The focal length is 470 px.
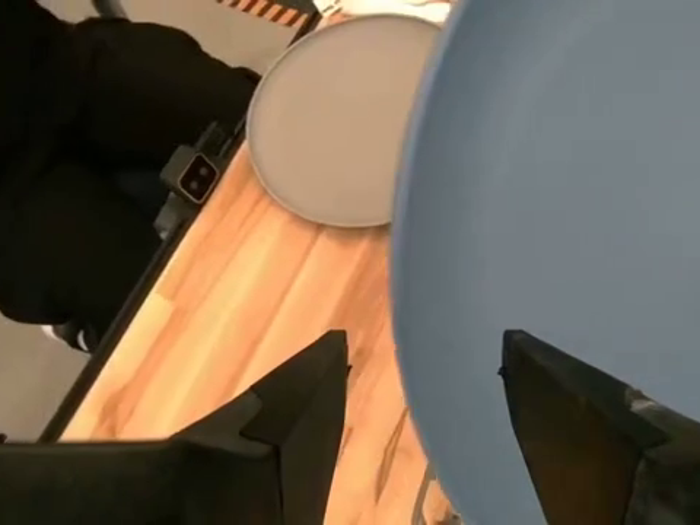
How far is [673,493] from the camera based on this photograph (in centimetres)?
5.1

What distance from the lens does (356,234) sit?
0.473 meters

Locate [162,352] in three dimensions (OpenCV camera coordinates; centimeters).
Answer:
(-18.5, 8.9, 47.7)

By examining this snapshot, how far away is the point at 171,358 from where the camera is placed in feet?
1.553

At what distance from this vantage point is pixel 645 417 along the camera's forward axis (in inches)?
2.47

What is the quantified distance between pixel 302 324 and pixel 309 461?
0.388m

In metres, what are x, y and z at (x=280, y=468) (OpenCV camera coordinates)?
(-0.008, 0.025, 0.056)

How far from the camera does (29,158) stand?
710 mm

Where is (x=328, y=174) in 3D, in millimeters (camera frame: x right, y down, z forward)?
(-21, -94, 503)

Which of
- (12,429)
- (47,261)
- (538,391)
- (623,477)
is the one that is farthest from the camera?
(12,429)

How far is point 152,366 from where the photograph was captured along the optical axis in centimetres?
47.5

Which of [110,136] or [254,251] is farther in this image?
[110,136]

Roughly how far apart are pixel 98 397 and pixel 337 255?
0.902ft

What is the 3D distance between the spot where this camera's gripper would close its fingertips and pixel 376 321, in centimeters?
33.2

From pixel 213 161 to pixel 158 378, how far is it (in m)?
0.232

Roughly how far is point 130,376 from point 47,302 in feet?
1.017

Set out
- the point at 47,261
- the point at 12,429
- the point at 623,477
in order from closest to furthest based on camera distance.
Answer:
the point at 623,477
the point at 47,261
the point at 12,429

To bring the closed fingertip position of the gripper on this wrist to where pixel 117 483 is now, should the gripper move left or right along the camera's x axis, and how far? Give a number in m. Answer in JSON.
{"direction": "left", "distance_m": 0.035}

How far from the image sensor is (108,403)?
47.4 centimetres

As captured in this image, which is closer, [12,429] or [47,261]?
[47,261]

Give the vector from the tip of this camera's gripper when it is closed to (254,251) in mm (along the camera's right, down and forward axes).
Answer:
(-115, -30, 383)

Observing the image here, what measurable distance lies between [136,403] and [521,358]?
18.18 inches

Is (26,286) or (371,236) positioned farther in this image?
(26,286)

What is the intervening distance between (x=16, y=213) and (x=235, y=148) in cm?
38.0

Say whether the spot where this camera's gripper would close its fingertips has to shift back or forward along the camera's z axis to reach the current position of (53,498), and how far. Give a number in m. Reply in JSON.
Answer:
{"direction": "back", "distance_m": 0.072}

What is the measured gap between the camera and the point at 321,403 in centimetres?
7.4

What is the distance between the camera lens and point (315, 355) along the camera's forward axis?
0.287 ft
